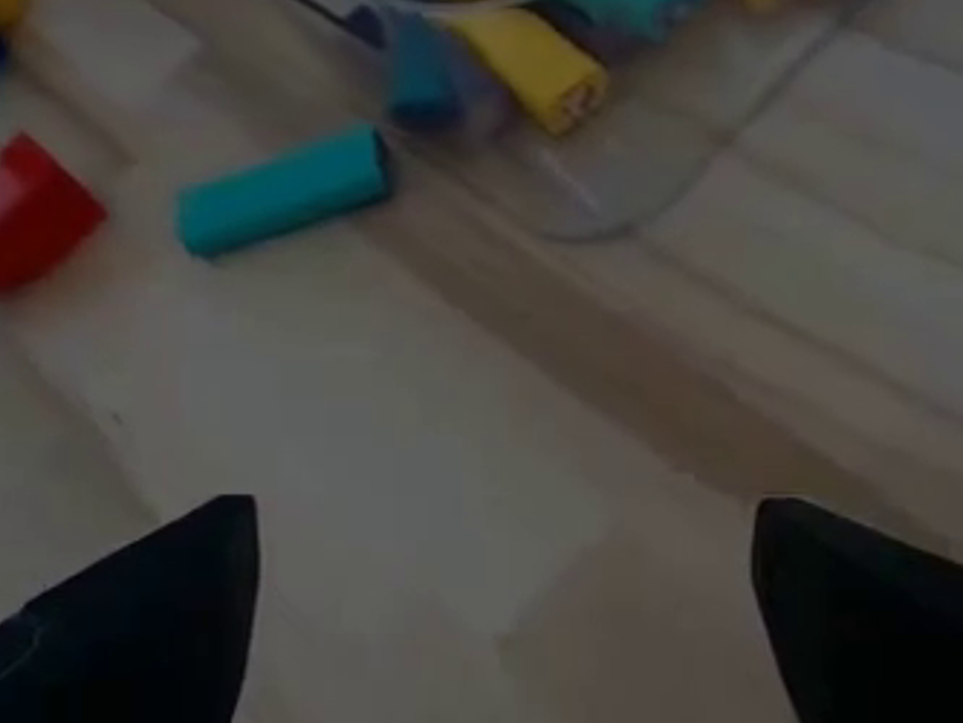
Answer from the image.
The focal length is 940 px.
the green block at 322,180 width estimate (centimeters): 2.6
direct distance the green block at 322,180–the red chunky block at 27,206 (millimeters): 114
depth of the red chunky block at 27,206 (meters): 0.340
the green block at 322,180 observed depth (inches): 12.4
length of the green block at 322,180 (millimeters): 78
